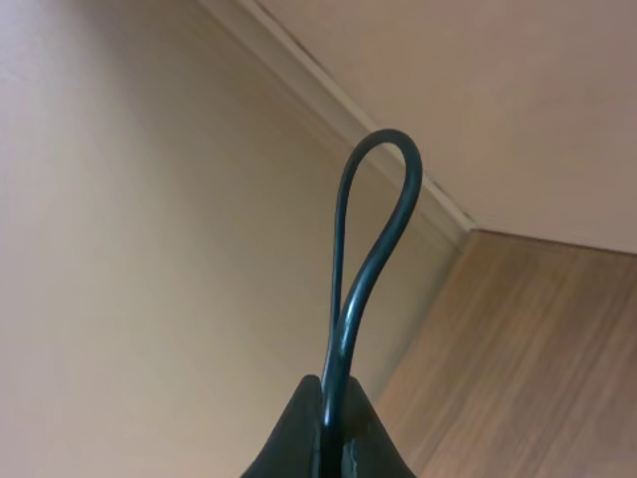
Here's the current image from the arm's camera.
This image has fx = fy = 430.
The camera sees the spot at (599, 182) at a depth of 421 mm.
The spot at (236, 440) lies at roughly 584 mm from the camera.
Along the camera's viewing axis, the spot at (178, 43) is 489 mm out.
